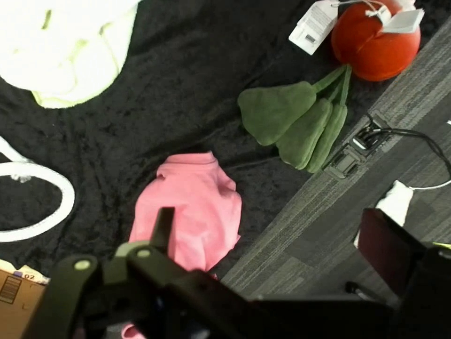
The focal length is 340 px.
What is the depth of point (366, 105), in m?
0.431
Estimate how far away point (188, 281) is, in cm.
9.3
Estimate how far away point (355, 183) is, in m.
1.547
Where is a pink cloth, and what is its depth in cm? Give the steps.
Position in the image: (193, 187)
Edges: (148, 186), (237, 230)
Size in the image = √((237 − 148)² + (230 − 186)²) = 99 px
Actual size ≈ 11.9 cm
Depth = focal length × actual size / size in the image = 340 × 11.9 / 99 = 40.9 cm
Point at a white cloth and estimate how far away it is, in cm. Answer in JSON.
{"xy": [55, 41], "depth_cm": 30.4}
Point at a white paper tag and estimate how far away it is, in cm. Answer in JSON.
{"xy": [403, 24], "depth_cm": 28.9}
